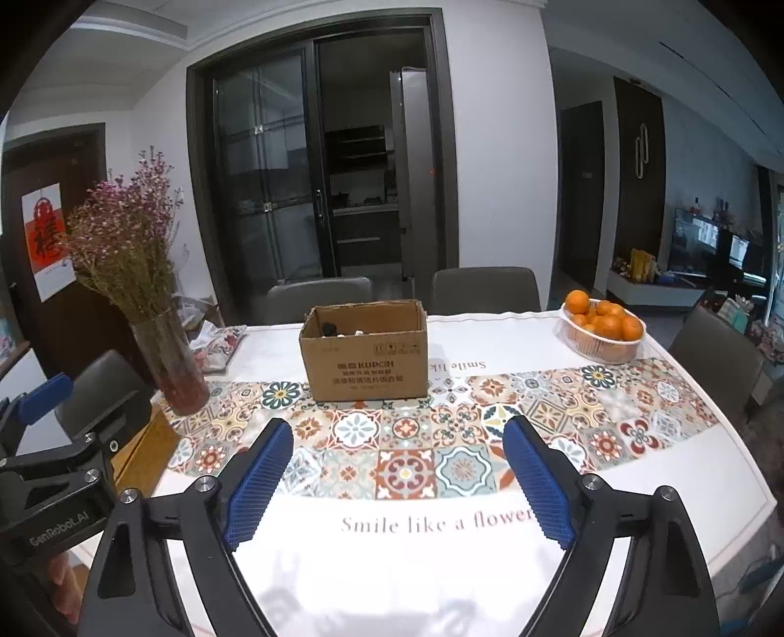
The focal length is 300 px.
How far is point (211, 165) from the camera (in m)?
1.397
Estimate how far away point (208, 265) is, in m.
1.639
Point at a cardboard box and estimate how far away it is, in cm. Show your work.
Location: (379, 363)
Edge pixels: (302, 354), (427, 348)
Size in pixels = √((427 - 302)² + (354 - 348)²) = 125 px
Physical size ≈ 22.3 cm
Distance from the camera = focal length × physical size / size in pixels = 300 × 22.3 / 125 = 53.5 cm
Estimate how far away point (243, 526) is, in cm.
6.9
